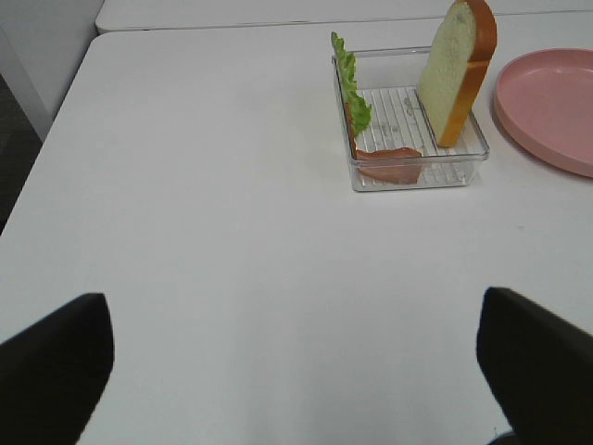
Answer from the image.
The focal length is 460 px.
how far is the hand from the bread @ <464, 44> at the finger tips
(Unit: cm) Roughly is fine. 41
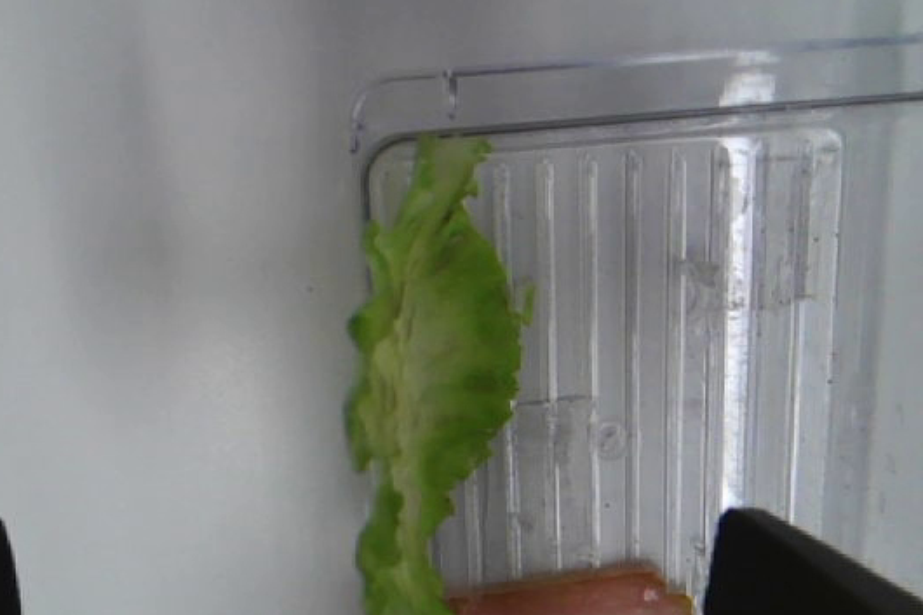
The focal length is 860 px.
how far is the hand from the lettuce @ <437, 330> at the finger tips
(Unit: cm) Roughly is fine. 10
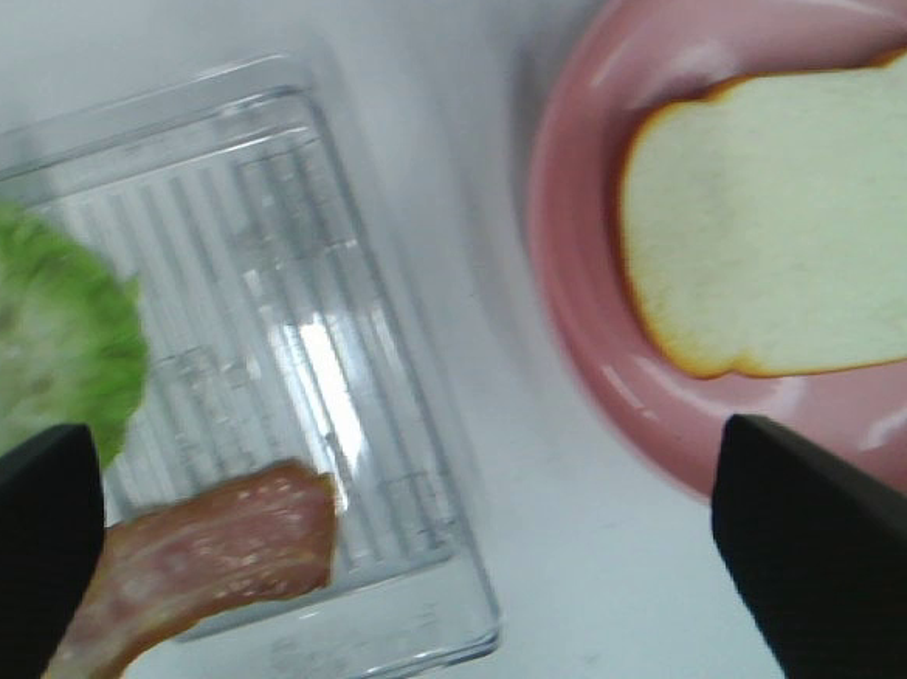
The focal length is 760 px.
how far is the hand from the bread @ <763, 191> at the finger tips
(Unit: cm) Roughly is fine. 18
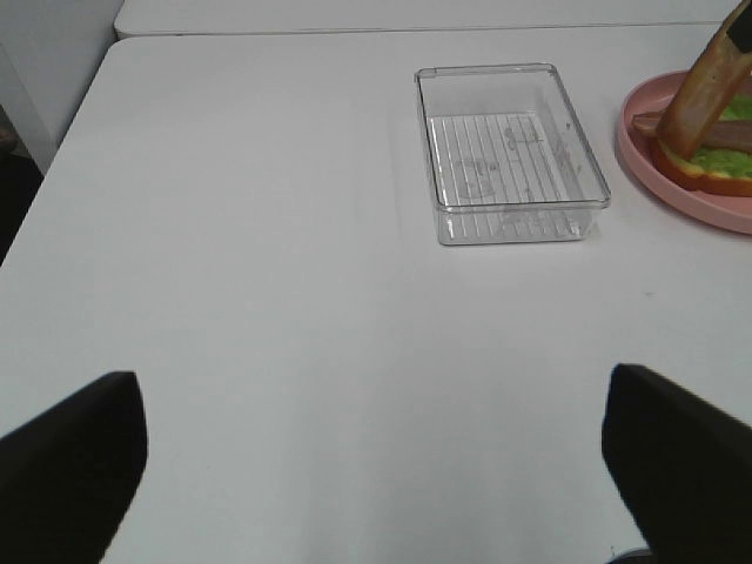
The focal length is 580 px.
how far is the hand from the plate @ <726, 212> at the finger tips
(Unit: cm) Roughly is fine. 44
